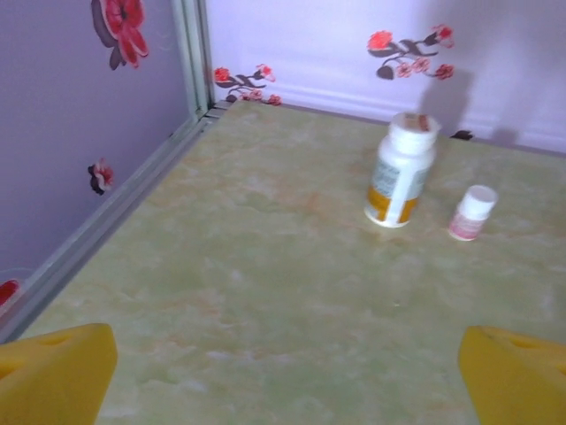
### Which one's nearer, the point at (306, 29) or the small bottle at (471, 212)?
The small bottle at (471, 212).

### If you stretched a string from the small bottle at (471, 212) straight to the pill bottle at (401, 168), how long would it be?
83mm.

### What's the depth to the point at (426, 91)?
475mm.

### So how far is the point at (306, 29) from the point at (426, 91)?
186mm.

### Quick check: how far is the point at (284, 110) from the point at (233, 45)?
122mm.

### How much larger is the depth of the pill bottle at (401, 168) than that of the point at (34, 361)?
235mm.

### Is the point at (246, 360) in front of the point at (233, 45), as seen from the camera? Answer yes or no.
Yes.

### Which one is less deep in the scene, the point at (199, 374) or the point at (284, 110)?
The point at (199, 374).

